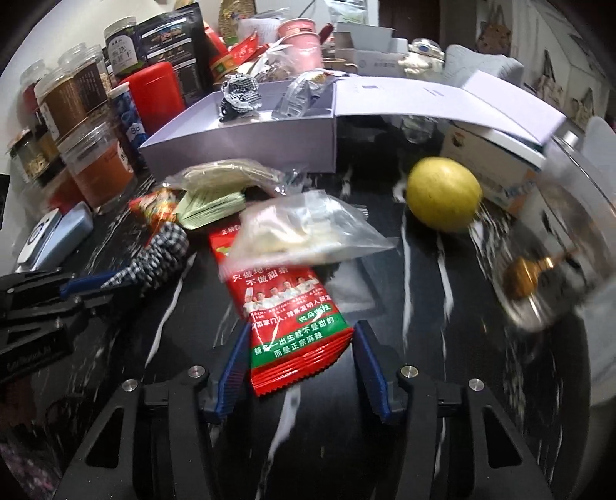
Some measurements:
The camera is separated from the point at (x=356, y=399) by 10.5 centimetres.
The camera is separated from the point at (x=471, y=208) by 12.5 centimetres.
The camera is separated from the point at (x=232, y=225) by 16.9 centimetres.
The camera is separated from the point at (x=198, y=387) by 6.8 centimetres.
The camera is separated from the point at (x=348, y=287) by 14.5 centimetres.
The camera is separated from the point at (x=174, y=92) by 25.9 centimetres.
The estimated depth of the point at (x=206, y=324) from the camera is 13.6 centimetres.
